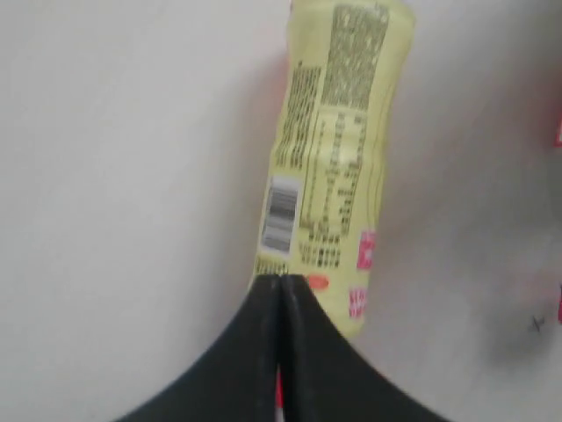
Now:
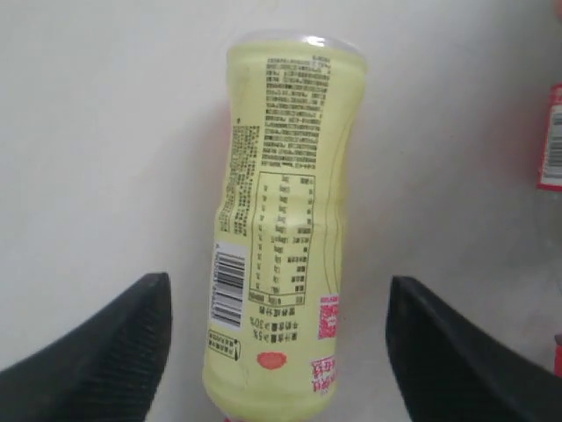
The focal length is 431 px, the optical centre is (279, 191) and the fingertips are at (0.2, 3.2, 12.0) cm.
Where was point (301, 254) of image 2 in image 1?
[349, 188]
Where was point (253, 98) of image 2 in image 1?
[317, 41]
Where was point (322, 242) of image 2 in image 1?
[368, 179]
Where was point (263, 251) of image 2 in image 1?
[317, 183]
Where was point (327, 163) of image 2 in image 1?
[378, 106]
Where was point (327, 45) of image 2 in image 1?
out of view
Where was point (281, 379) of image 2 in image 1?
[323, 299]
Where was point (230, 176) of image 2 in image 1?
[288, 115]
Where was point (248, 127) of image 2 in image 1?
[309, 69]
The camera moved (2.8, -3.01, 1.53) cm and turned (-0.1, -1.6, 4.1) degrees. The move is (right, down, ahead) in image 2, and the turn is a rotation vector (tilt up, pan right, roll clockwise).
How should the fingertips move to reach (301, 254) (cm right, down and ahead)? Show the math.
In image 1: (349, 188)
Lens distortion: small
With the camera's turn undone = (349, 188) rotated by (0.1, 1.6, -4.1) degrees = (361, 182)
Shift in y = 182 - 254 = -72 px
Pixels from centre = 182 - 191 = -9 px
Depth = (focal length * move down - pixels from centre * move ahead) / shift = (431 * (-3.01) - (-9) * 1.53) / (-72) = (-1297.31 - (-13.77)) / (-72) = -1283.54 / (-72) = 17.8 cm
Right of the camera = (x - centre x) * depth / focal length = (301 - 279) * 17.8 / 431 = 0.9 cm
Down from the camera = (y - centre y) * depth / focal length = (254 - 191) * 17.8 / 431 = 2.6 cm
From the fingertips = (right, down, depth) - fingertips = (0.9, 2.6, 17.8) - (0.2, 3.2, 12.0) = (0.7, -0.6, 5.8) cm
Would the fingertips close on that exact spot? no
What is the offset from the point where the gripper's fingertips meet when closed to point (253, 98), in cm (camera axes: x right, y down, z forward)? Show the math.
In image 1: (317, 41)
Lens distortion: small
With the camera's turn undone = (317, 41) rotated by (0.1, 1.6, -4.1) degrees = (318, 37)
Shift in x = 318 - 253 = 65 px
Pixels from centre = 318 - 279 = 39 px
Depth = (focal length * move right - pixels from centre * move ahead) / shift = (431 * 2.8 - 39 * 1.53) / 65 = (1206.8 - 59.67) / 65 = 1147.13 / 65 = 17.6 cm
Right of the camera = (x - centre x) * depth / focal length = (253 - 279) * 17.6 / 431 = -1.1 cm
Down from the camera = (y - centre y) * depth / focal length = (98 - 191) * 17.6 / 431 = -3.8 cm
From the fingertips = (right, down, depth) - fingertips = (-1.1, -3.8, 17.6) - (0.2, 3.2, 12.0) = (-1.3, -7.0, 5.6) cm
Would the fingertips close on that exact spot? no
